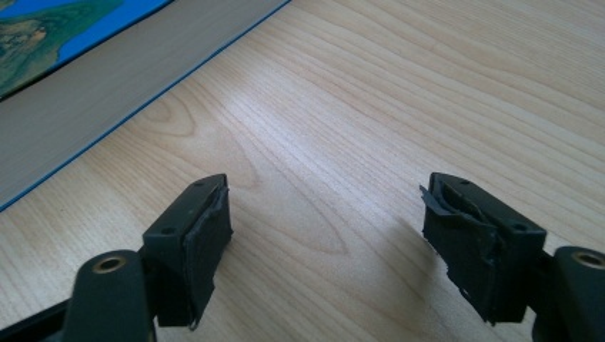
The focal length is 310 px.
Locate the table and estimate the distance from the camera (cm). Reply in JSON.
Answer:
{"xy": [428, 86], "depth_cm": 14.5}

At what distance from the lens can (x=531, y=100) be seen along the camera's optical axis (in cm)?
14.3

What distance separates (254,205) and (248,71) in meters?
0.069

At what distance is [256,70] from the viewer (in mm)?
147

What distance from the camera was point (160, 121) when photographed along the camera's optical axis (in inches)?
5.08

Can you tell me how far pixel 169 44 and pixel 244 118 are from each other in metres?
0.043

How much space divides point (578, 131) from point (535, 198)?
0.046m

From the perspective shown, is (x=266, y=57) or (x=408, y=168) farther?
(x=266, y=57)

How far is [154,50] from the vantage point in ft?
0.401

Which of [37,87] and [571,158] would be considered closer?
[37,87]

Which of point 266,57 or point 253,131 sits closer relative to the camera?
point 253,131

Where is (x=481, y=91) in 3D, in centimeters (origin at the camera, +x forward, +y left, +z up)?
(14.5, -8.4, 3.7)

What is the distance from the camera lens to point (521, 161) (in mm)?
125

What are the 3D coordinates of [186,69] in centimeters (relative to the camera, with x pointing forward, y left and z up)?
(14.1, 5.3, 4.7)

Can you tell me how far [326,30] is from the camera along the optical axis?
0.539 ft

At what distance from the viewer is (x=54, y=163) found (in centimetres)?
11.3

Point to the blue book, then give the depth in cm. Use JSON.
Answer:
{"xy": [72, 22], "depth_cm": 10.6}

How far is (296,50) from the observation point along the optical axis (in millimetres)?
155
